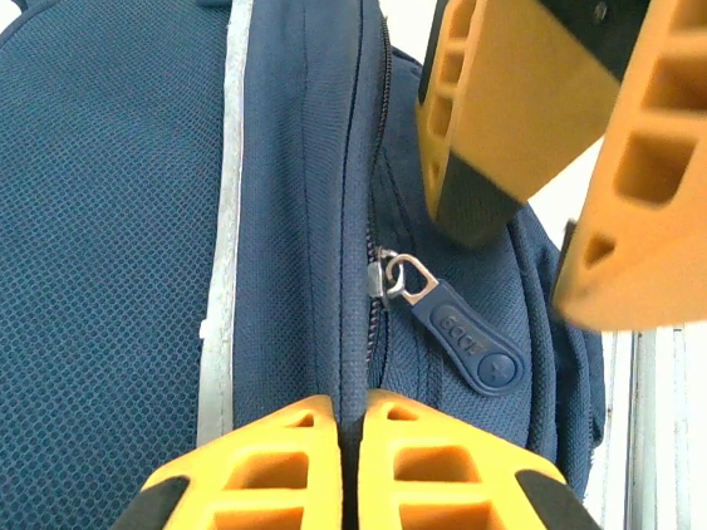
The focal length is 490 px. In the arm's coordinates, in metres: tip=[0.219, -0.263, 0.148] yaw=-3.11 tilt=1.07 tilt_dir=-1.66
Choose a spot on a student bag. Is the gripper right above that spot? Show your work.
Student bag: at (84, 250)
Going straight down, the gripper lands at: (347, 414)
Gap right in the picture: about -0.066 m
Gap up in the picture: about 0.044 m
Picture right, in the arm's axes = (cos(yaw), sin(yaw)) = (cos(-3.11), sin(-3.11)) = (-1.000, -0.032)
Picture up, in the arm's axes = (-sin(yaw), cos(yaw)) = (0.032, -1.000)
Move = gap right * picture right + gap up * picture up = -0.066 * (-1.000, -0.032) + 0.044 * (0.032, -1.000) = (0.067, -0.042) m
Goal = tip + move = (0.219, -0.263) + (0.067, -0.042) = (0.286, -0.305) m
Length of the move = sqrt(0.067^2 + (-0.042)^2) = 0.079 m
Lined up (within 0.02 m)? 0.079 >= 0.02, so no
